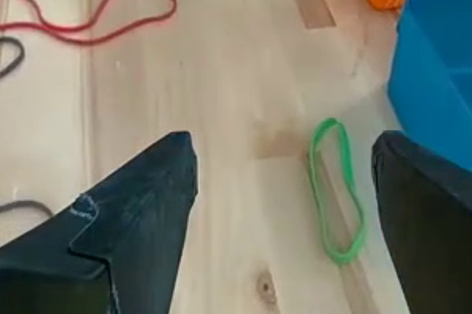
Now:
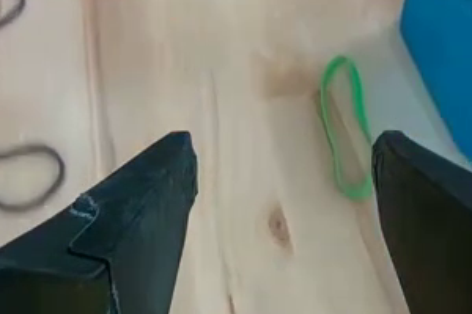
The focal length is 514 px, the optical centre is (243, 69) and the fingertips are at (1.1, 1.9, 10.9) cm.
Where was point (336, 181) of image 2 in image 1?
[323, 244]
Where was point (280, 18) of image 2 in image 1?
[272, 78]
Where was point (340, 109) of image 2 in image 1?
[329, 171]
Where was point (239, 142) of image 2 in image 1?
[230, 202]
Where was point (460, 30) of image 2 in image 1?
[444, 100]
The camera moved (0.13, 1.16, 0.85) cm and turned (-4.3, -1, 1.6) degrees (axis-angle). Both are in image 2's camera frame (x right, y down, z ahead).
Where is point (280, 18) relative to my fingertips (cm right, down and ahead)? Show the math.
Same point in image 1: (272, 78)
Lens distortion: small
Without the rotation = (272, 78) rotated by (4.3, 1, -1.6) degrees = (281, 38)
Shift in y = 38 - 18 = 20 px
Pixels from centre = 38 - 69 = -31 px
Depth = (focal length · move down - pixels from centre · move ahead) / shift = (514 · 1.16 - (-31) · 0.85) / 20 = (596.24 - (-26.35)) / 20 = 622.59 / 20 = 31.1 cm
Right of the camera = (x - centre x) · depth / focal length = (280 - 243) · 31.1 / 514 = 2.2 cm
Down from the camera = (y - centre y) · depth / focal length = (18 - 69) · 31.1 / 514 = -3.1 cm
From the fingertips = (right, down, depth) - fingertips = (2.2, -3.1, 31.1) - (1.1, 1.9, 10.9) = (1.1, -5.0, 20.2) cm
Is that point where the fingertips would close? no
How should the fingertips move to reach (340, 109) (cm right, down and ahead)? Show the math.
Same point in image 1: (329, 171)
Lens distortion: small
Without the rotation = (329, 171) rotated by (4.3, 1, -1.6) degrees = (339, 129)
Shift in y = 129 - 109 = 20 px
Pixels from centre = 129 - 69 = 60 px
Depth = (focal length · move down - pixels from centre · move ahead) / shift = (514 · 1.16 - 60 · 0.85) / 20 = (596.24 - 51) / 20 = 545.24 / 20 = 27.3 cm
Right of the camera = (x - centre x) · depth / focal length = (340 - 243) · 27.3 / 514 = 5.2 cm
Down from the camera = (y - centre y) · depth / focal length = (109 - 69) · 27.3 / 514 = 2.1 cm
From the fingertips = (right, down, depth) - fingertips = (5.2, 2.1, 27.3) - (1.1, 1.9, 10.9) = (4.1, 0.2, 16.4) cm
Is that point where the fingertips would close? no
